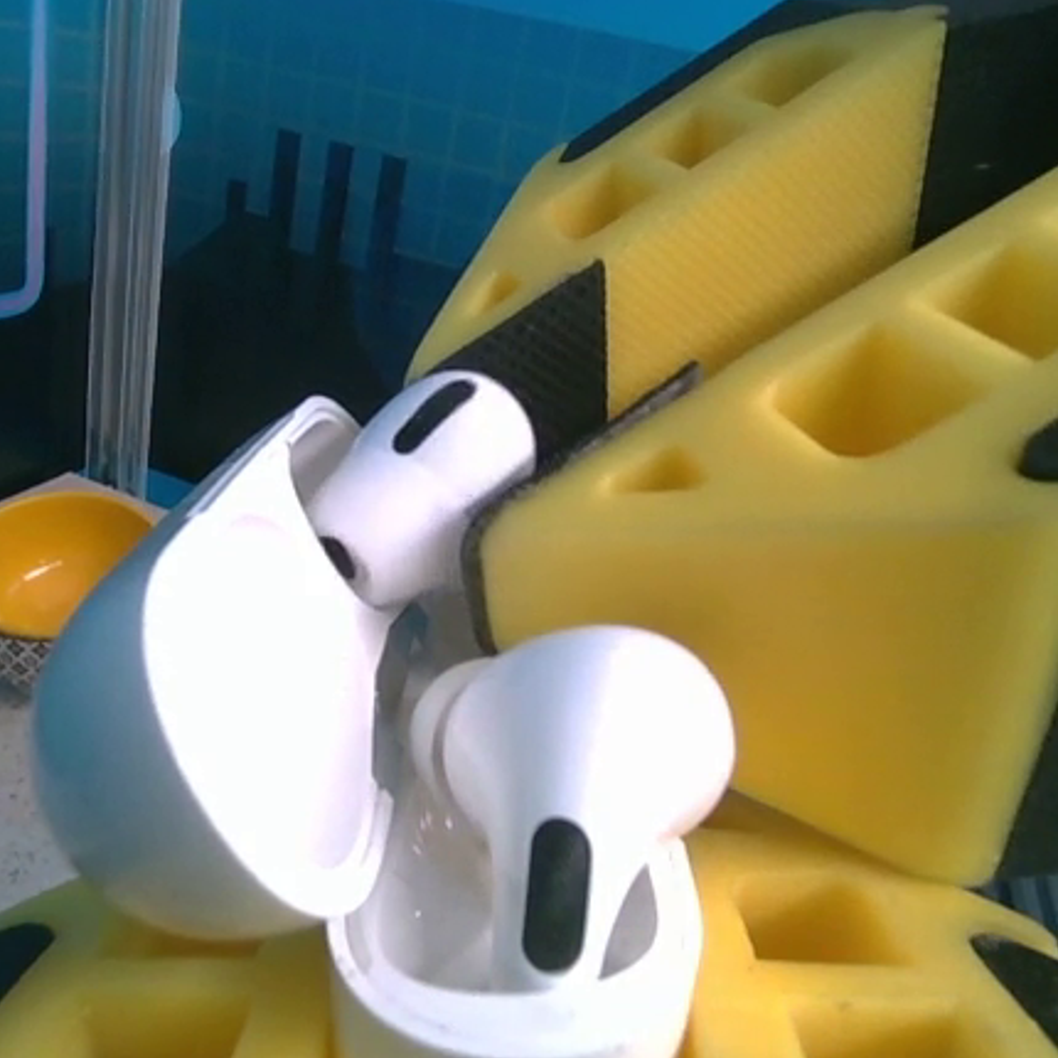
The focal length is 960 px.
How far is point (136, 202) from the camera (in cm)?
73.7
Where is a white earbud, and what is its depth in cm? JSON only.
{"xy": [576, 746], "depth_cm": 5.7}
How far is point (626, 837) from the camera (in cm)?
5.6
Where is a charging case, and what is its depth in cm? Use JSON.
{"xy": [222, 773], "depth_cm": 5.5}
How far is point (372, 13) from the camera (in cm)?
65.3
